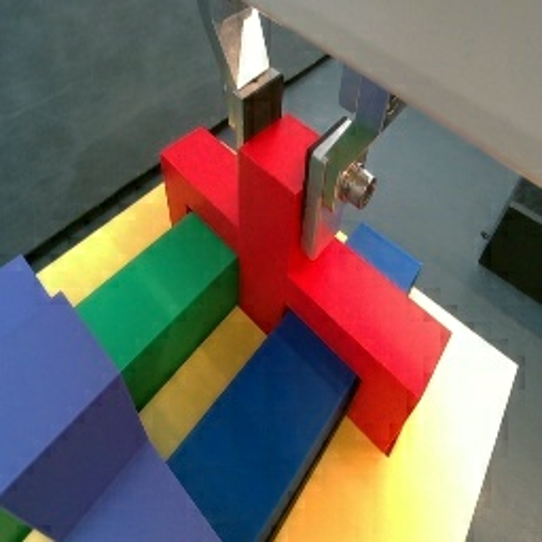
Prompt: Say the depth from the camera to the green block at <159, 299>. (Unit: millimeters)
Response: 155 mm

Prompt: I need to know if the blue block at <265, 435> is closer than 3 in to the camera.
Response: nope

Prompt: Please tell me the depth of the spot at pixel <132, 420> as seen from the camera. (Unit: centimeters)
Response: 9.5 cm

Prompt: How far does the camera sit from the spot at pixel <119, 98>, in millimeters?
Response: 308 mm

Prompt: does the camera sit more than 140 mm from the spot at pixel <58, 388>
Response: nope

